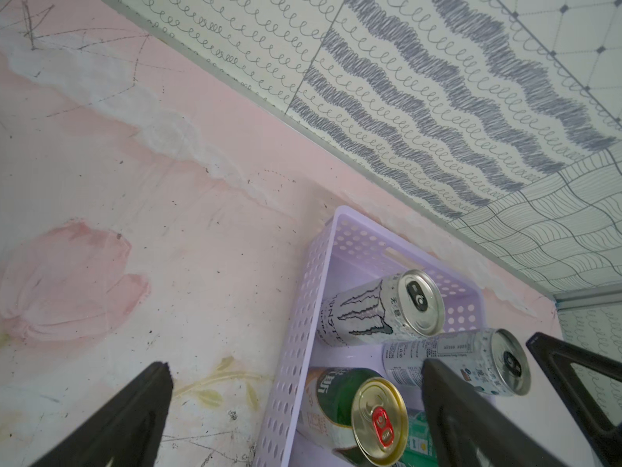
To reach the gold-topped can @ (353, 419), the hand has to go right.
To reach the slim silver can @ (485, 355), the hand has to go right.
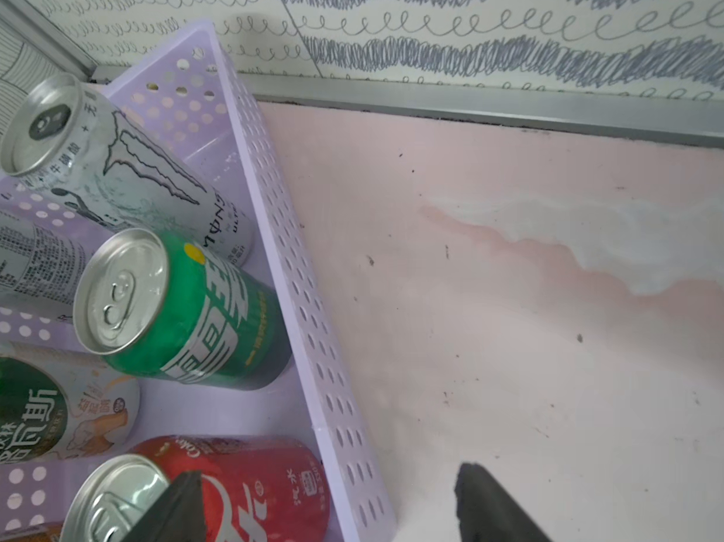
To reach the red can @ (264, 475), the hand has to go left.
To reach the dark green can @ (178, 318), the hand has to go left.
